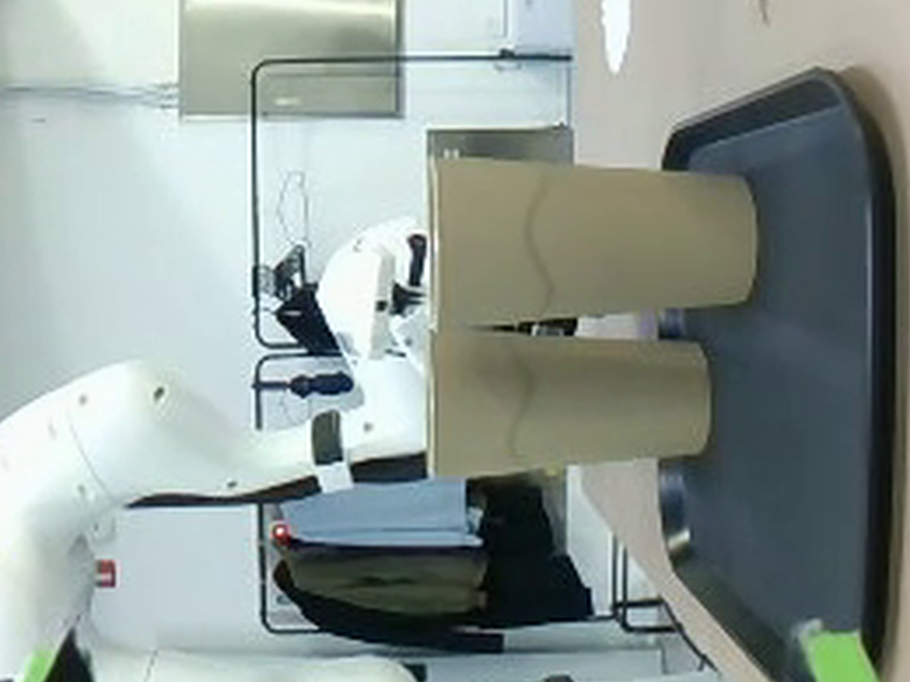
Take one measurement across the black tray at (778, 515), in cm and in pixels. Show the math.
True size ~ 26.1 cm
Edges: (777, 89), (777, 673)
Apparent size = 673 - 89 = 584 px
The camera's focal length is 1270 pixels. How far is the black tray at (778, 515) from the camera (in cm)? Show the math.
Depth = focal length * true size / apparent size = 1270 * 26.1 / 584 = 56.8 cm
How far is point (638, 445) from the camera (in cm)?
69.5
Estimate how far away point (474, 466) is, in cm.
69.0
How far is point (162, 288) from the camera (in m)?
4.280
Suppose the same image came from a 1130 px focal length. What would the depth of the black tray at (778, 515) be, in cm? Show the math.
Depth = focal length * true size / apparent size = 1130 * 26.1 / 584 = 50.5 cm
